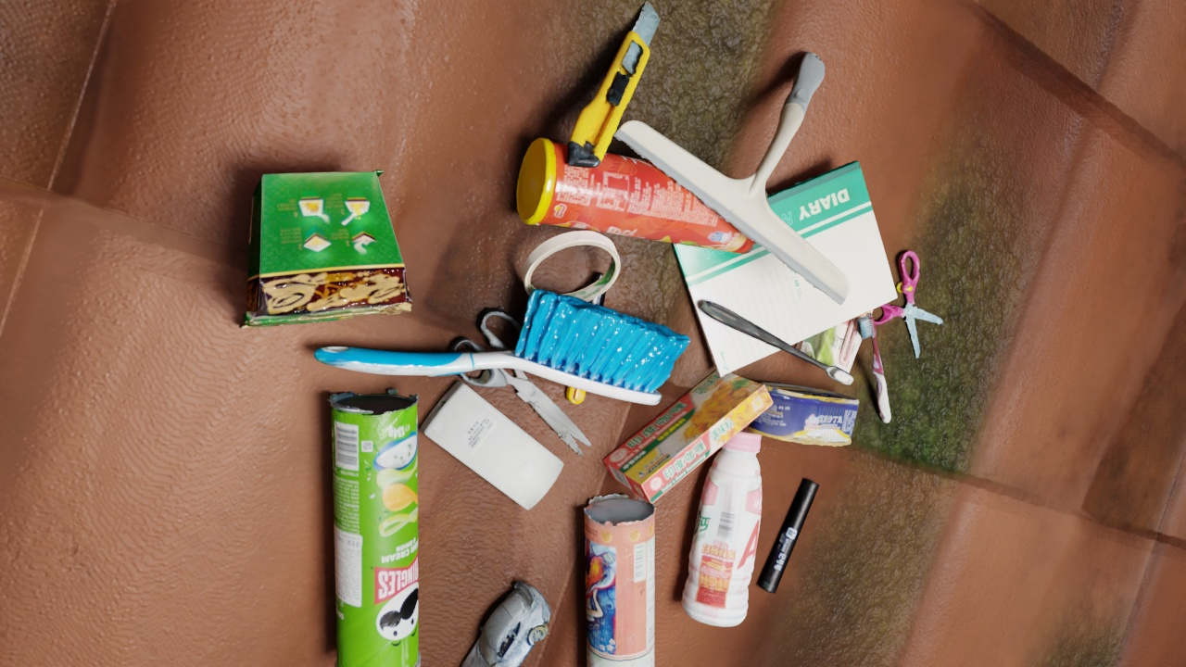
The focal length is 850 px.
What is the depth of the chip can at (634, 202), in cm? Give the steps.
Edges: (517, 211), (753, 243)
Real span across the line of sight ≈ 20.8 cm
Span in the image = sqrt((753 - 517)^2 + (243 - 211)^2) = 238 px
Distance from the camera = focal length * real span / span in the image = 850 * 20.8 / 238 = 74.3 cm
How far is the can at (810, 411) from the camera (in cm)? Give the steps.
Edges: (750, 423), (851, 440)
Real span across the line of sight ≈ 10.5 cm
Span in the image = sqrt((851 - 750)^2 + (440 - 423)^2) = 102 px
Distance from the camera = focal length * real span / span in the image = 850 * 10.5 / 102 = 87.5 cm
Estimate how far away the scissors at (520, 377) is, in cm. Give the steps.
Edges: (491, 309), (579, 454)
Real span across the line of sight ≈ 15.4 cm
Span in the image = sqrt((579 - 491)^2 + (454 - 309)^2) = 170 px
Distance from the camera = focal length * real span / span in the image = 850 * 15.4 / 170 = 77.0 cm
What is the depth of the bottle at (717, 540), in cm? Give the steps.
Edges: (742, 431), (711, 625)
Real span across the line of sight ≈ 20.2 cm
Span in the image = sqrt((742 - 711)^2 + (625 - 431)^2) = 196 px
Distance from the camera = focal length * real span / span in the image = 850 * 20.2 / 196 = 87.6 cm
